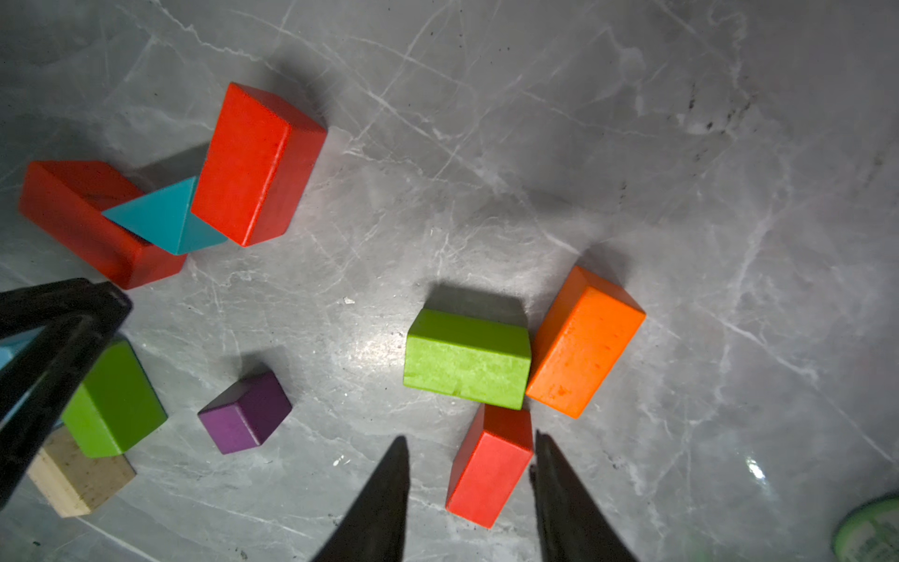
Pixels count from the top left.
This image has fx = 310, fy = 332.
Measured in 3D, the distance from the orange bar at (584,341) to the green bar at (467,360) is 5.5 centimetres.
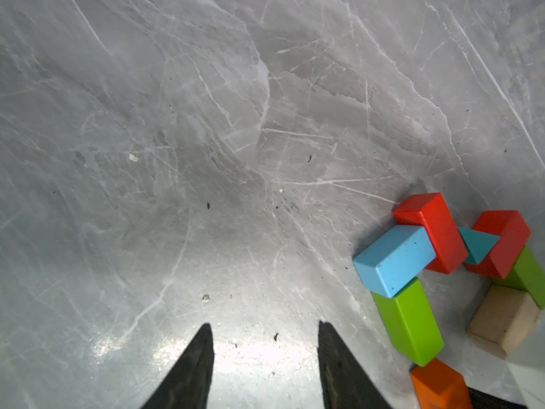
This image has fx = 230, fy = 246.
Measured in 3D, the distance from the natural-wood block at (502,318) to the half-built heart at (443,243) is 11.2 centimetres.
